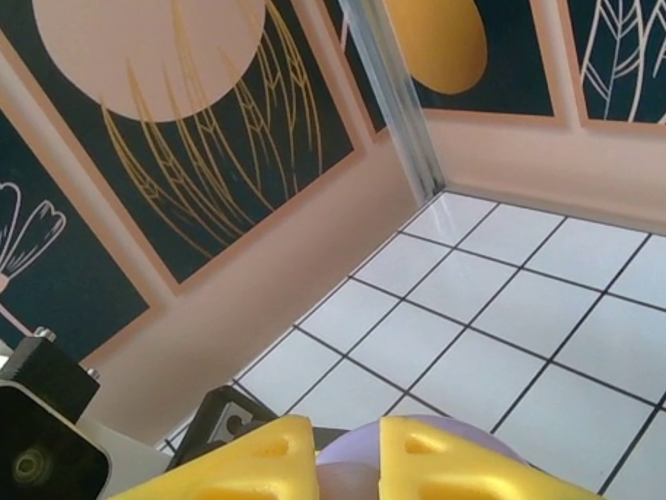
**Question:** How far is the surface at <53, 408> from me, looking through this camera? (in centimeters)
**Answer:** 14.3 centimeters

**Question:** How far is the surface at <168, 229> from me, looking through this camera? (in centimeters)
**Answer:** 68.1 centimeters

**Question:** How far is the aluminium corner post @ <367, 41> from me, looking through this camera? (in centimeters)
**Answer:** 77.0 centimeters

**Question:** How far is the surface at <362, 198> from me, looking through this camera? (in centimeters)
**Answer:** 84.5 centimeters

